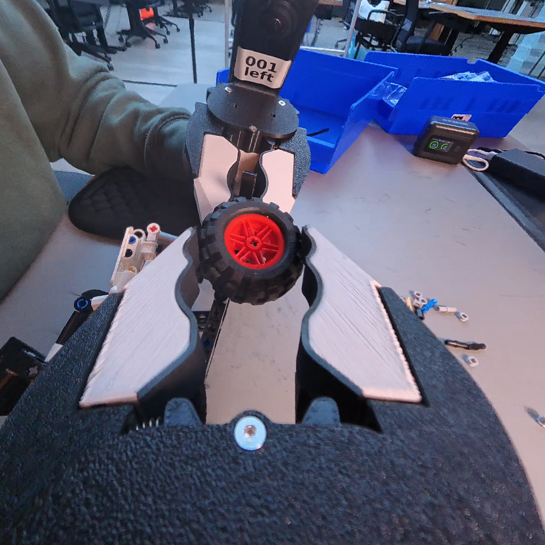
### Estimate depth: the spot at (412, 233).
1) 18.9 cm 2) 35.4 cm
2)

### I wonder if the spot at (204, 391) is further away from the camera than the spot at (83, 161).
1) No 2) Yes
1)

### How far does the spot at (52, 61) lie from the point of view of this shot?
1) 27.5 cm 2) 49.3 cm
1)

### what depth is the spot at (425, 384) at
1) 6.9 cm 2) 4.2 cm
1)

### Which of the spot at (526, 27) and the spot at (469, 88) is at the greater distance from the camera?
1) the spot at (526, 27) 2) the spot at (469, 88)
1)

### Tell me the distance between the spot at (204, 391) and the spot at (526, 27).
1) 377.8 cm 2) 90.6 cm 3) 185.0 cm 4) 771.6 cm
1)

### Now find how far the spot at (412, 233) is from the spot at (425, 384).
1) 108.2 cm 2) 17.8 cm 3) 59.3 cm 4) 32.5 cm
4)

